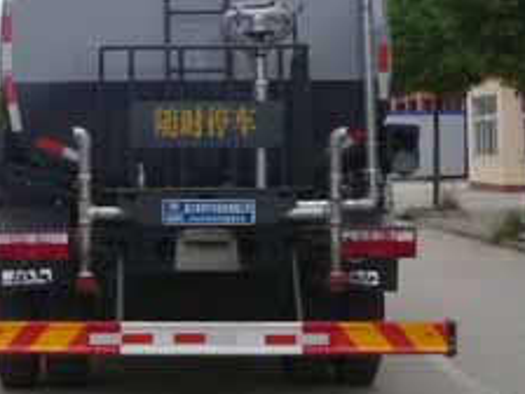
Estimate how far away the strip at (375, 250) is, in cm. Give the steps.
Endpoints: (344, 249), (417, 249)
Actual size ≈ 38.3 cm
Size in pixels = 417 − 344 = 73 px
Focal length ≈ 760 px
Depth = focal length × actual size / size in pixels = 760 × 38.3 / 73 = 398.7 cm
